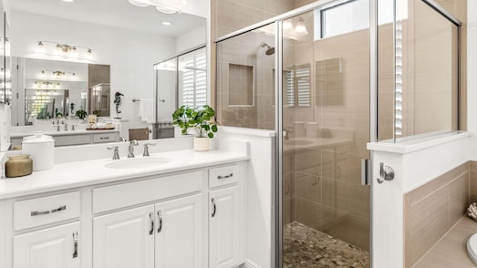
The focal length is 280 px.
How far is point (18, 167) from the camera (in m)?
1.466
